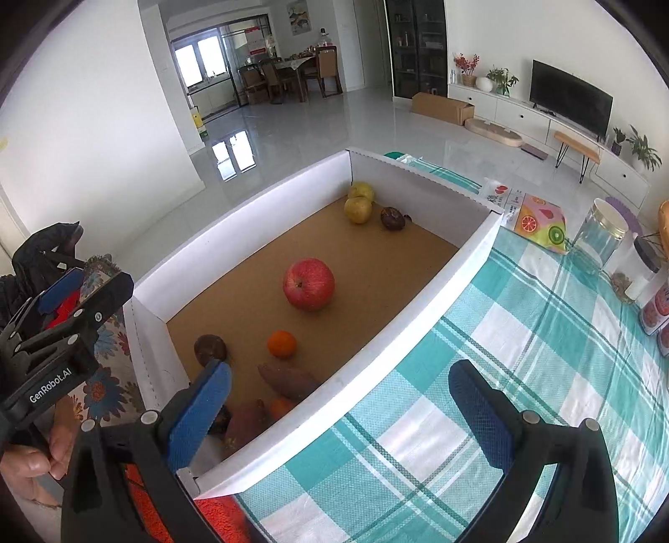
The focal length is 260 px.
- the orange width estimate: 3.7 cm
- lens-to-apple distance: 31.6 cm
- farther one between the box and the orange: the orange
